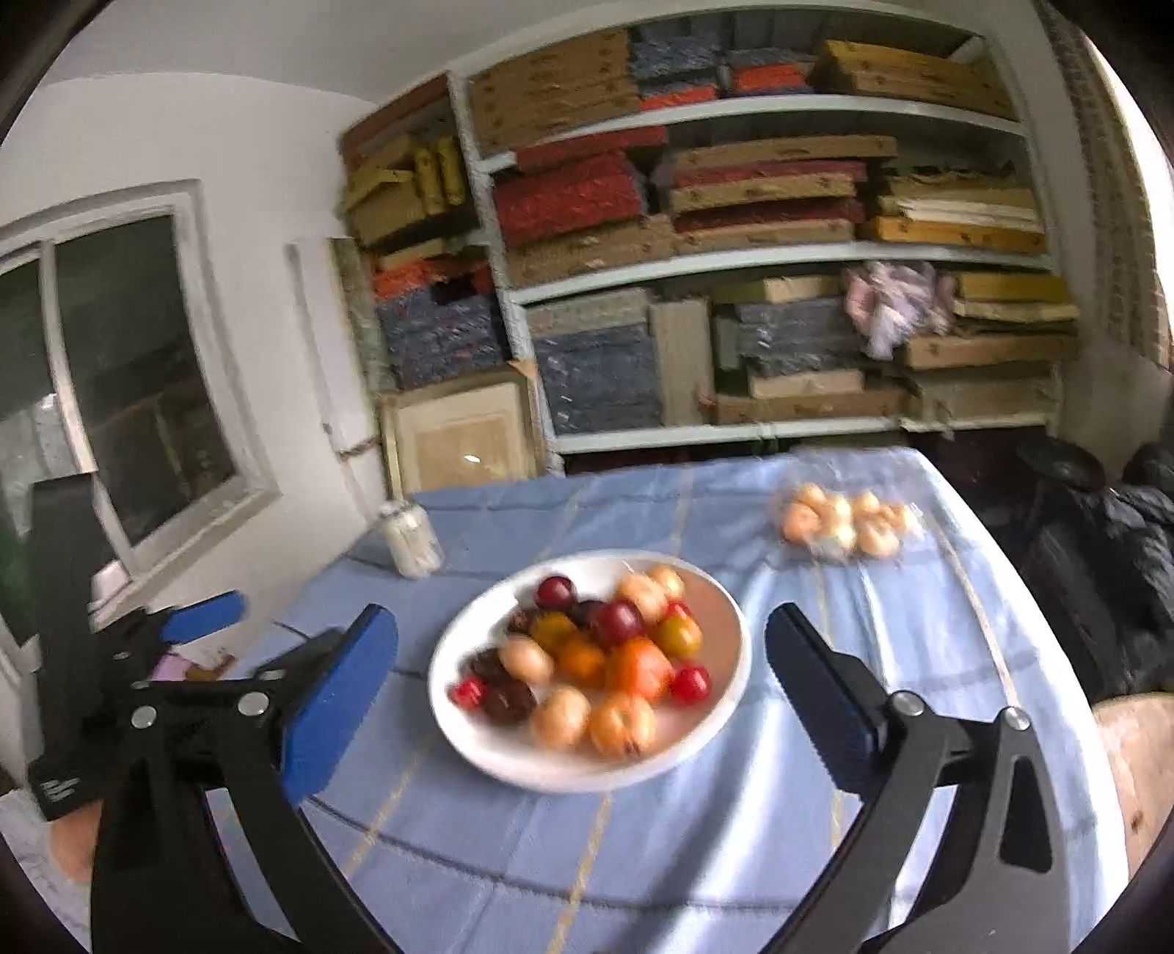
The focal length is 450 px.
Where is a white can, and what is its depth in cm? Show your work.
Position in the image: (417, 555)
Endpoints: (395, 501), (426, 576)
Size in pixels = √((426 - 395)² + (576 - 501)²) = 81 px
Real size ≈ 10.6 cm
Distance from the camera = focal length · real size / size in pixels = 450 · 10.6 / 81 = 58.9 cm
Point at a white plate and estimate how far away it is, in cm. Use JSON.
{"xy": [503, 753], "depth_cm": 28.4}
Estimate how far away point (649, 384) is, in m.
1.401
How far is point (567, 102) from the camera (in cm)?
99.4
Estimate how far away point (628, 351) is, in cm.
137.1
